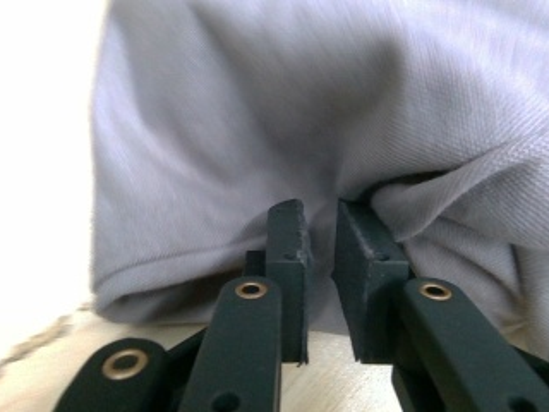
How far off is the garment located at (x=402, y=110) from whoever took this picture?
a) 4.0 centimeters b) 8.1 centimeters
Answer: b
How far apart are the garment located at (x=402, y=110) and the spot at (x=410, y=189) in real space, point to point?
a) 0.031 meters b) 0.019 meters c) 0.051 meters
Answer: b
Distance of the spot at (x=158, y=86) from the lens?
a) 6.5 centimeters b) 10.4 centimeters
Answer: b
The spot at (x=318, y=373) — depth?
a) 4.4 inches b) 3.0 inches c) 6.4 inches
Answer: a
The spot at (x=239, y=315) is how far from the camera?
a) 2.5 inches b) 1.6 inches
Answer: a
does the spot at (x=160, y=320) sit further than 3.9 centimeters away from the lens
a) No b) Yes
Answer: b
